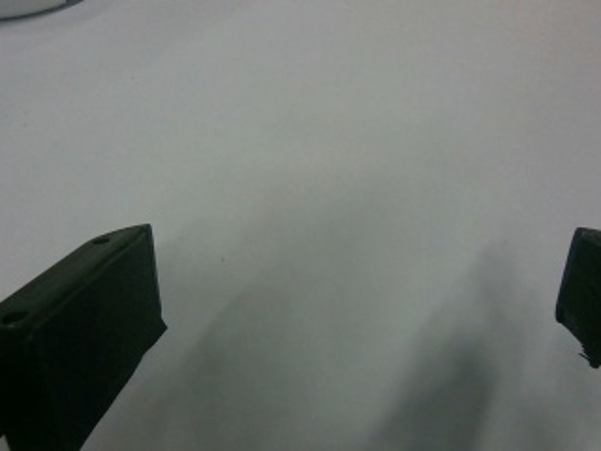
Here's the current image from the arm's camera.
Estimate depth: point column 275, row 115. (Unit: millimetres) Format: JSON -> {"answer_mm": 152}
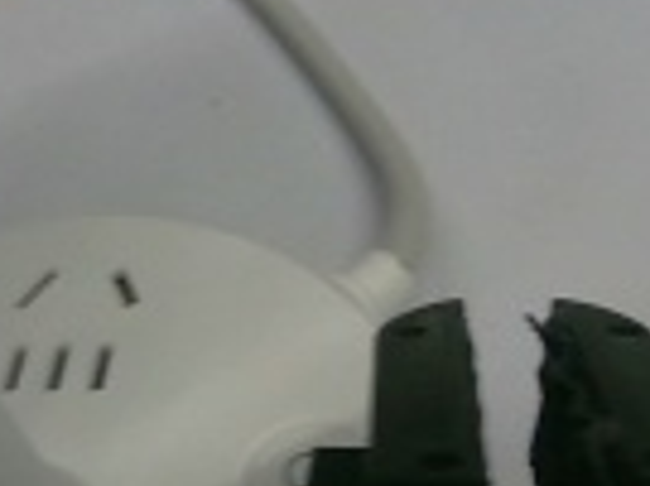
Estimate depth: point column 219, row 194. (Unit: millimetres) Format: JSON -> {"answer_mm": 214}
